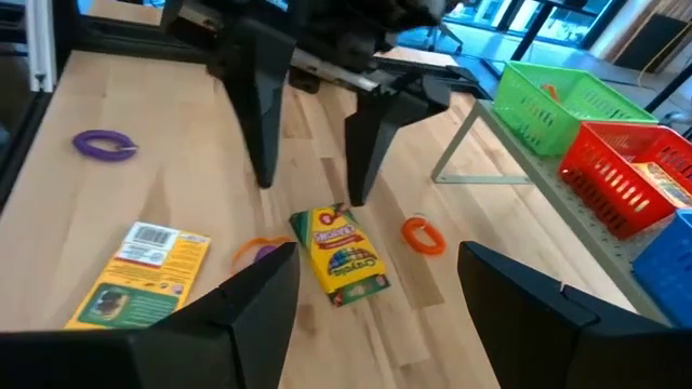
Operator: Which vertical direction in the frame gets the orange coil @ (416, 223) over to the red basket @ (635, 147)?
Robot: up
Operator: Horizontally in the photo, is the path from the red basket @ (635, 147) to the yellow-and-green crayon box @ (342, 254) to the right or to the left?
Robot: left
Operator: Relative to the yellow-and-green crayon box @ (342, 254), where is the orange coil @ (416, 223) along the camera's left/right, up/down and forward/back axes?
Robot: right: 0.09 meters, up: 0.03 meters, forward: 0.07 meters
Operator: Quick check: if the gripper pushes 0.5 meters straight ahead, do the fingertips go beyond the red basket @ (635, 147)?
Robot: yes
